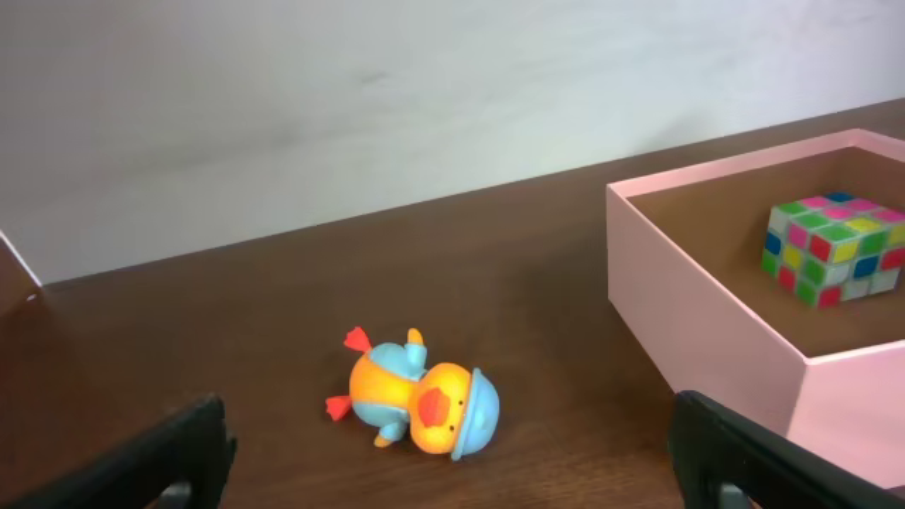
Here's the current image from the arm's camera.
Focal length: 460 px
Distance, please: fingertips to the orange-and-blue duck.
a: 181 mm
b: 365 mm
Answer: a
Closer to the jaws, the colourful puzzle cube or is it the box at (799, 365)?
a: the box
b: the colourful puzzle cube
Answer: a
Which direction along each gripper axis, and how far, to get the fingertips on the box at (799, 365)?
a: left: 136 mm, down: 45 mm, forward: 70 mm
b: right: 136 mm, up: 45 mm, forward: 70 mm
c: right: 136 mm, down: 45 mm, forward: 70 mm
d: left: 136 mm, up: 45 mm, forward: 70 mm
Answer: c
